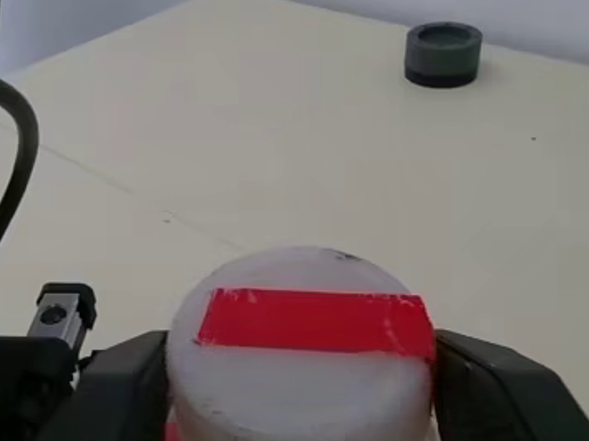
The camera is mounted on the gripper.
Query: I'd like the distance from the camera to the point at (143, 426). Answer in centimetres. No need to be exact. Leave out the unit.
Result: 7
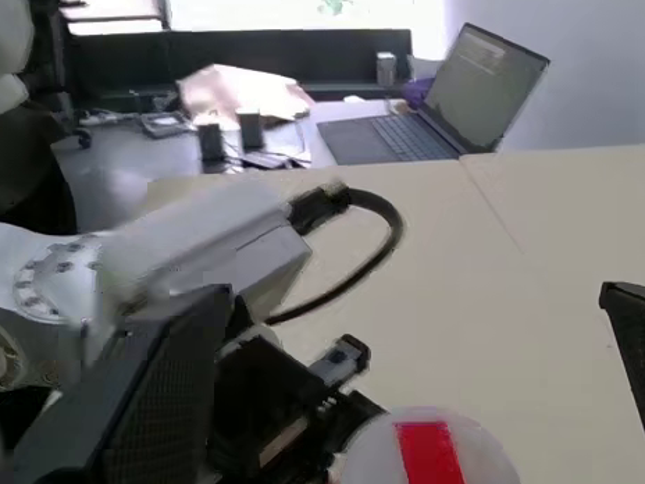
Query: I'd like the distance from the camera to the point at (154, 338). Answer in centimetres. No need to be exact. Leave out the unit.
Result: 8
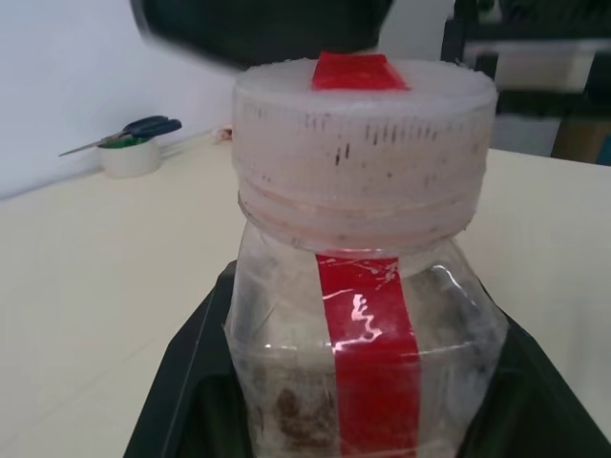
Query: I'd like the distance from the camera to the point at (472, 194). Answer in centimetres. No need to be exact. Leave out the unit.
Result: 6
